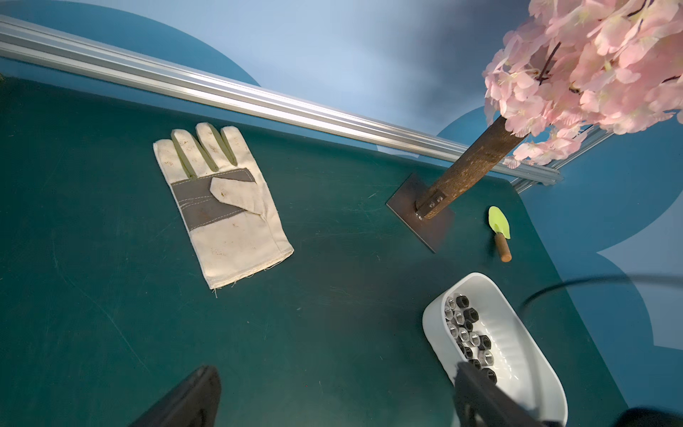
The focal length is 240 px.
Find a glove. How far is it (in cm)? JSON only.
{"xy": [212, 172], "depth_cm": 37.2}
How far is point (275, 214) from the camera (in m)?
0.380
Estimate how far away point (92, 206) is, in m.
0.301
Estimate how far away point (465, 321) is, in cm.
43.4
